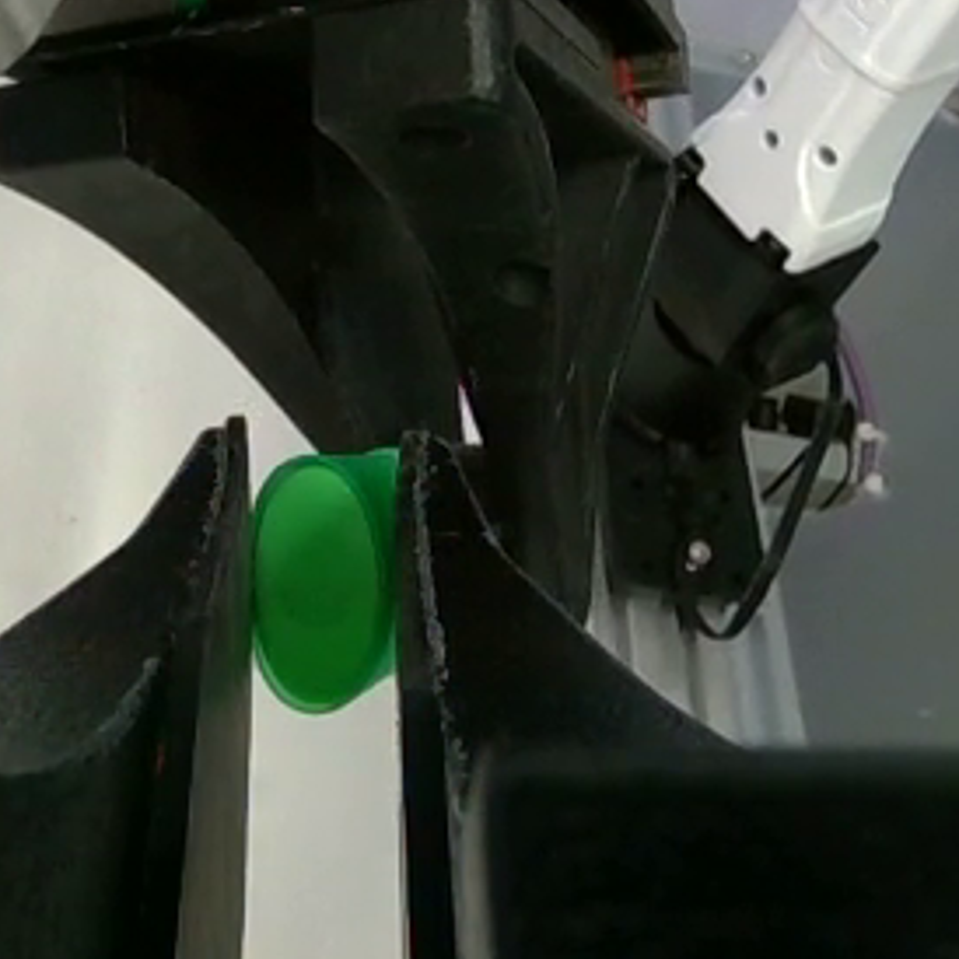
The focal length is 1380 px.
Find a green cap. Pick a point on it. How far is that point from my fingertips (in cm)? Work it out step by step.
Where the fingertips would meet: at (342, 469), depth: about 14.9 cm
Green cap: at (327, 505), depth: about 14.1 cm
Ahead = object depth - fingertip depth = 14.1 - 14.9 = -0.8 cm
Right of the fingertips: about -0.1 cm
Down from the fingertips: about 0.3 cm
Straight-line distance = sqrt(ahead^2 + right^2 + down^2) = sqrt((-0.8)^2 + (-0.1)^2 + 0.3^2) = 0.9 cm
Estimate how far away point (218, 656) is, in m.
0.09
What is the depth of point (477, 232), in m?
0.16
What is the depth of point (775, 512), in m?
0.60
